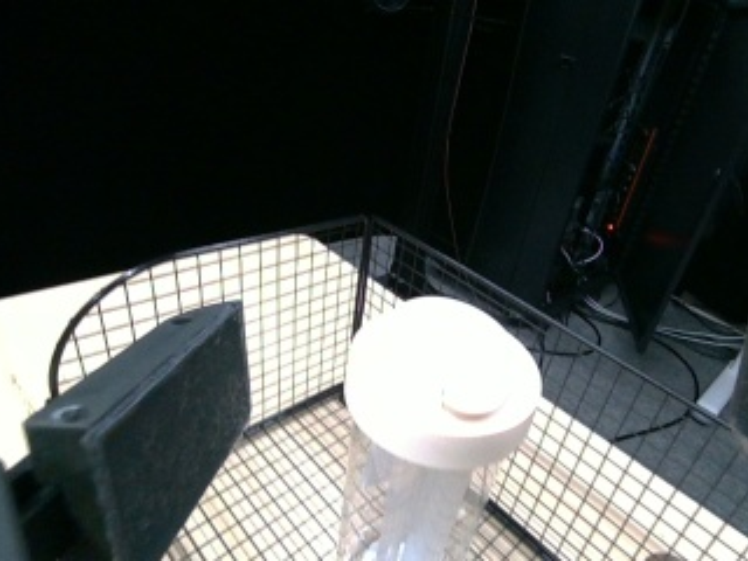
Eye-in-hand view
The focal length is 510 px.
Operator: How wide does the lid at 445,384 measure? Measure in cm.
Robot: Approximately 7.9 centimeters.
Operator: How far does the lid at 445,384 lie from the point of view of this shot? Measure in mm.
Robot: I'd estimate 197 millimeters.
